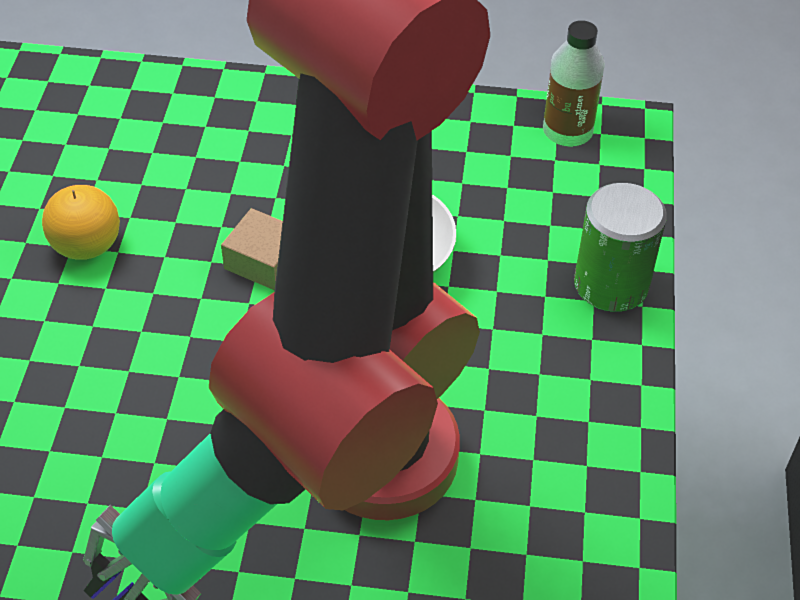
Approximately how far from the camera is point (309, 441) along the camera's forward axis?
2.618 feet

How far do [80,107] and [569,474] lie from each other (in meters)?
0.686

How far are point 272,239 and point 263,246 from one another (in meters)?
0.012

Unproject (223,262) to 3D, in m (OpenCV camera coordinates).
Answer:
(-0.174, -0.037, 1.321)

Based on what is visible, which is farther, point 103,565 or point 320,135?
point 103,565

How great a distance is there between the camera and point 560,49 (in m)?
1.380

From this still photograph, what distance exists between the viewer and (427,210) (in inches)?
35.88

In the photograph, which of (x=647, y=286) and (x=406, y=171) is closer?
(x=406, y=171)

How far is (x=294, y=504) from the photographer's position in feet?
3.809

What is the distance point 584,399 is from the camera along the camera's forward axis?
123.5cm

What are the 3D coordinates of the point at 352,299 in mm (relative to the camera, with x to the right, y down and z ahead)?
(-28, 0, 803)

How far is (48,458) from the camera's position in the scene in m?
1.187

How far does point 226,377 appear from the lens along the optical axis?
2.737ft

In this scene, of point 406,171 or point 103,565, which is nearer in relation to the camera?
point 406,171

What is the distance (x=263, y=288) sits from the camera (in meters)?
1.314

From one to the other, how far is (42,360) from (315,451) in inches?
21.34

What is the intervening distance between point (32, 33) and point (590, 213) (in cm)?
174.4
